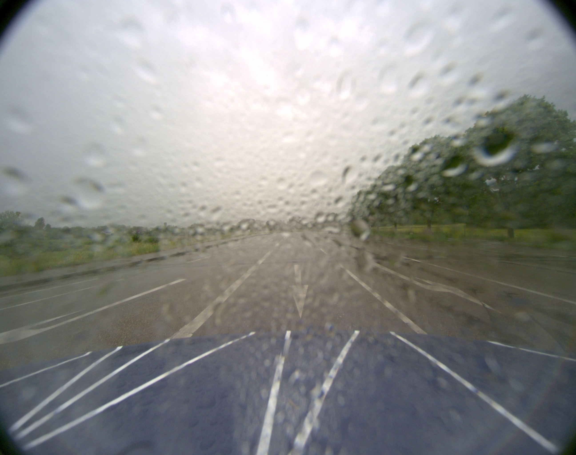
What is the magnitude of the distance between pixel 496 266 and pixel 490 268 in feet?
2.48

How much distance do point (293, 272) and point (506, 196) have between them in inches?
818

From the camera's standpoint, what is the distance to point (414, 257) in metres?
10.1

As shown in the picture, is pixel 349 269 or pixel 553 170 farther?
pixel 553 170

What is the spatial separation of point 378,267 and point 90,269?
13.1 m

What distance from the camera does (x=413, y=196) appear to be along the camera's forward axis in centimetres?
2424

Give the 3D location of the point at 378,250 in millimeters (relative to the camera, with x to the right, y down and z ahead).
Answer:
(5756, 1328, 13054)

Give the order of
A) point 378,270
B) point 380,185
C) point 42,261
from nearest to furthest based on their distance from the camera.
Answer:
point 378,270, point 42,261, point 380,185

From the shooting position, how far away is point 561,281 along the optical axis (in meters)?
5.57

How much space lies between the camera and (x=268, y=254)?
12910 mm

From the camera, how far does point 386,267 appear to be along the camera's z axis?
7769 mm

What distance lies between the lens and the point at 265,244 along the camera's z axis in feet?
66.6

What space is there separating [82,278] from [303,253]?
417 inches

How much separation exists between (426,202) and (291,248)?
24126 millimetres

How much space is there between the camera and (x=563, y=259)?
35.1 ft

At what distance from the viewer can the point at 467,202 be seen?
72.2ft

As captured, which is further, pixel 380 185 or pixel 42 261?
pixel 380 185

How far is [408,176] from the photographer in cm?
2428

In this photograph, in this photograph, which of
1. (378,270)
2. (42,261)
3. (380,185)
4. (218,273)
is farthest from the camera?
(380,185)

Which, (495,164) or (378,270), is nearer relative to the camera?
(378,270)

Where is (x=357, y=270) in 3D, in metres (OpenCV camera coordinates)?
(2.53, 1.50, 7.51)

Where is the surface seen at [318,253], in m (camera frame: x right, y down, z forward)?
(1.81, 1.45, 12.43)

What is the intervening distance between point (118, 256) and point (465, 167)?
84.5 feet
